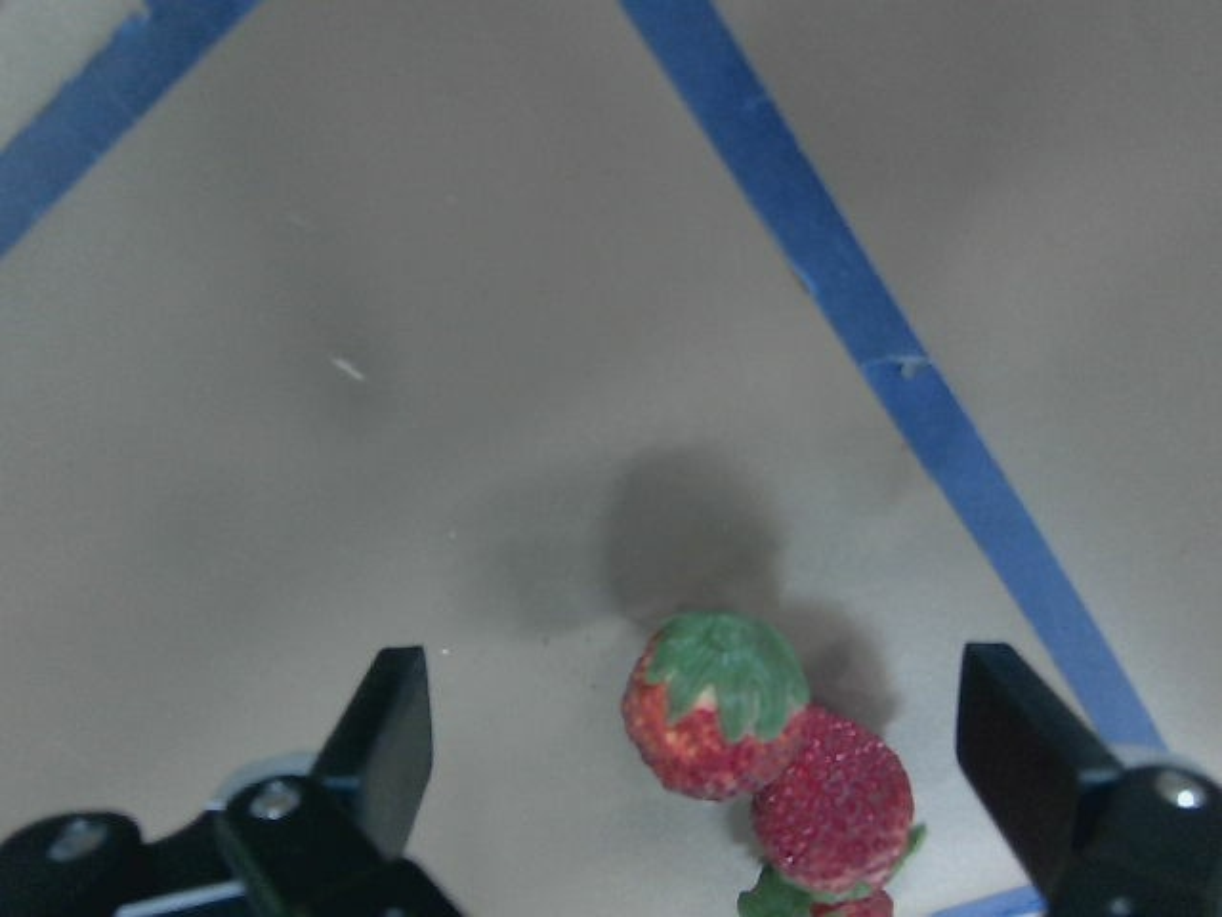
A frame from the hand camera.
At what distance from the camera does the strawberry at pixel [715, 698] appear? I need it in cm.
14.8 cm
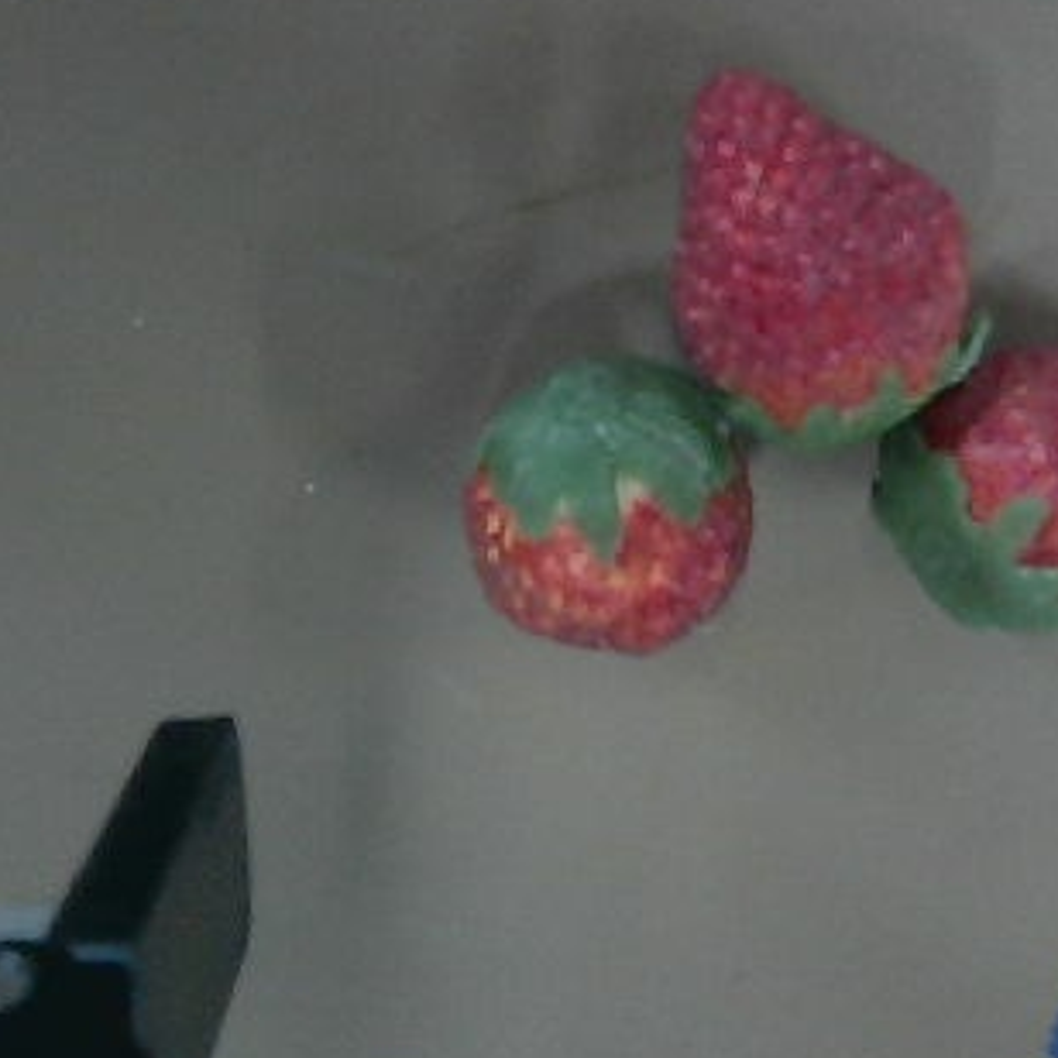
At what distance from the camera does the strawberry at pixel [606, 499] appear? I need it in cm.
16.3 cm
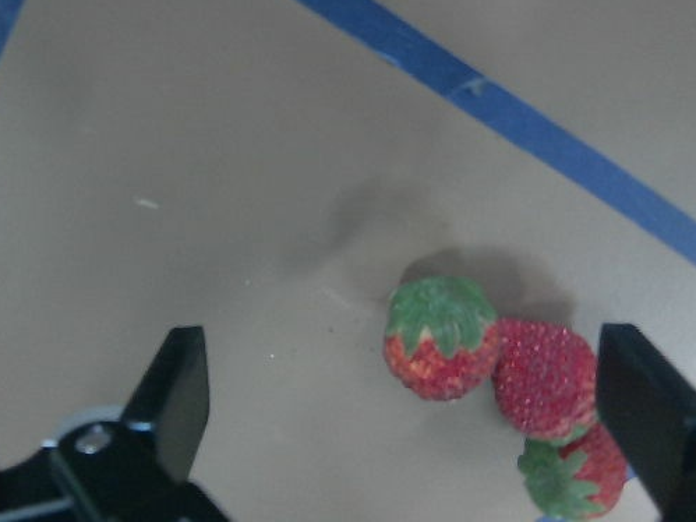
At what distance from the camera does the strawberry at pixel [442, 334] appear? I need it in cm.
16.5 cm
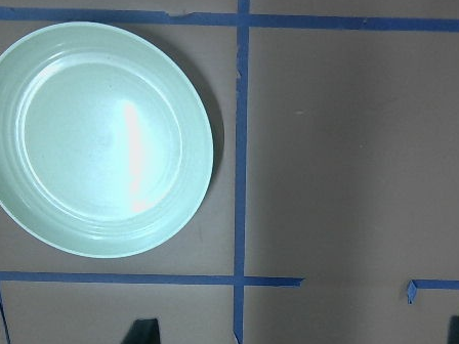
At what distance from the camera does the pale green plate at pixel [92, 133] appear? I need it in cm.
41.6 cm
